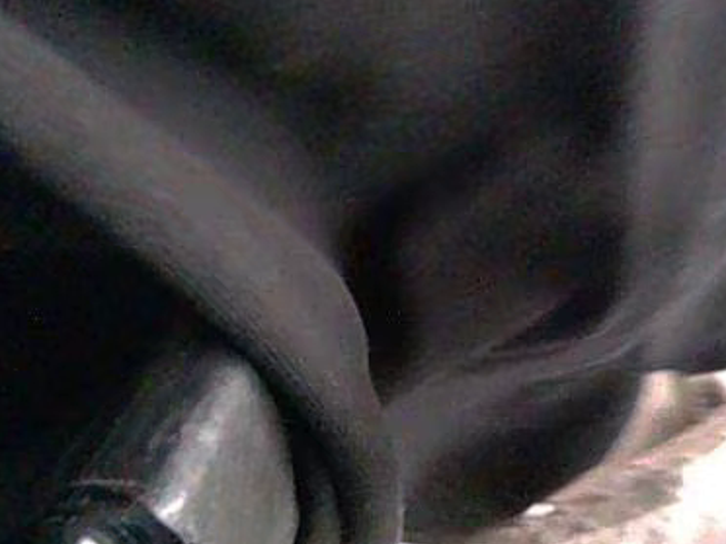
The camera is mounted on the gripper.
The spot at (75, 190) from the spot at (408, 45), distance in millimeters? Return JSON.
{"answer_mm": 38}
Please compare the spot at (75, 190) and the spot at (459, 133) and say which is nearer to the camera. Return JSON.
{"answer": "spot at (75, 190)"}
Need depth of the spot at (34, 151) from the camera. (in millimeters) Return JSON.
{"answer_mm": 64}
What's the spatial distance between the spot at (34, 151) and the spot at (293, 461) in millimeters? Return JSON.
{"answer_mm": 37}
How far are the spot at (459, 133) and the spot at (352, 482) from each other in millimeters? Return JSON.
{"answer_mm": 43}
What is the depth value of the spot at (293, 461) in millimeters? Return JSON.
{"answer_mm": 80}
